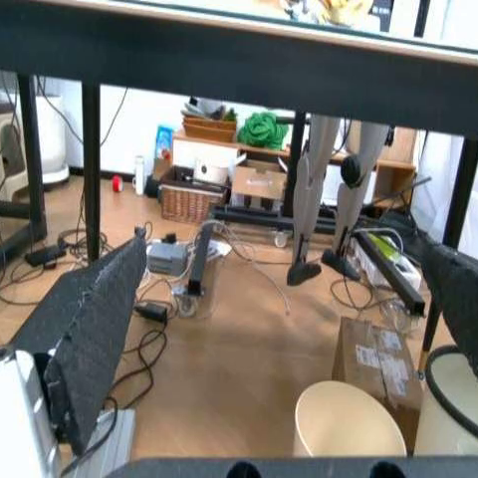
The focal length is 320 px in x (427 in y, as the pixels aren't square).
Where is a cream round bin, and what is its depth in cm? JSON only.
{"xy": [342, 422], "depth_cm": 77.6}
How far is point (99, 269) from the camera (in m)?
0.099
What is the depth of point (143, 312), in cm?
133.4
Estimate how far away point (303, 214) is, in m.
1.230
